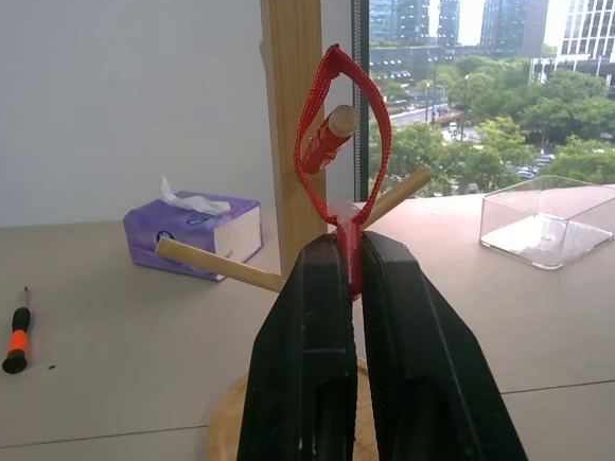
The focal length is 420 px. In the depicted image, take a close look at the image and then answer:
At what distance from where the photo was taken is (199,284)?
18.78 inches

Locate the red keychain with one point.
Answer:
(338, 138)

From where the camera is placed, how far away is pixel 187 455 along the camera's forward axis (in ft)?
0.84

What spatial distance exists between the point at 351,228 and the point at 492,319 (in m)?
0.34

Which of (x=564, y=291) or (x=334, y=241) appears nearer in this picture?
(x=334, y=241)

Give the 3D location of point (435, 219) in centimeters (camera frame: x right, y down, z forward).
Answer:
(19.3, -1.6, 63.1)

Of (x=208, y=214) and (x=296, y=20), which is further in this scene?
(x=208, y=214)

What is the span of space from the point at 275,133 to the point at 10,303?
41.9cm

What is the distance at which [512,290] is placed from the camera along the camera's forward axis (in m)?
0.43

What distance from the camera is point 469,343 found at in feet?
0.21

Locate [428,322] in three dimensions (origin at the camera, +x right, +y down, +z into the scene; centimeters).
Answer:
(2.0, 1.5, 6.7)

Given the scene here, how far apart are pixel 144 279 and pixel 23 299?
12.5 cm

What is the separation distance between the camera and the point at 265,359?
0.06 meters

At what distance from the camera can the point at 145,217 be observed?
0.50m

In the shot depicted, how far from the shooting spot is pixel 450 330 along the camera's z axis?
6.7 cm

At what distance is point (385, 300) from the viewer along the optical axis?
7.1 cm

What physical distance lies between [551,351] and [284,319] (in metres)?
0.34

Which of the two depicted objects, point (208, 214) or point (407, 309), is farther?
point (208, 214)
